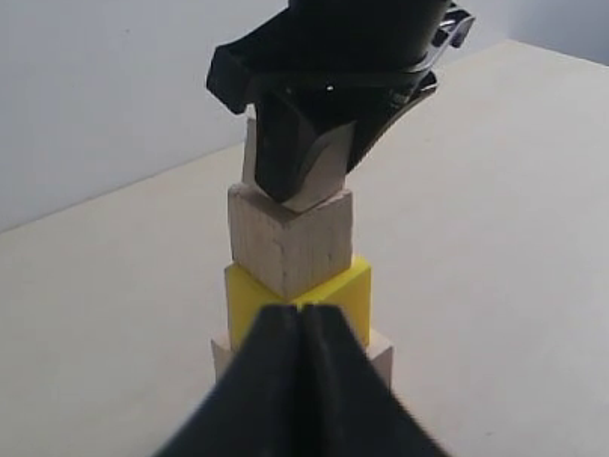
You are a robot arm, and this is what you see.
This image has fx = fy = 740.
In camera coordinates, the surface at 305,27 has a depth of 32 cm.
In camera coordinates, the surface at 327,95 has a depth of 33 cm.
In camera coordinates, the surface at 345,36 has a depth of 32 cm.
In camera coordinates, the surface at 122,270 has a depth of 66 cm.
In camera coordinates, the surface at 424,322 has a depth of 59 cm.
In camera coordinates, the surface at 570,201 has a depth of 74 cm.
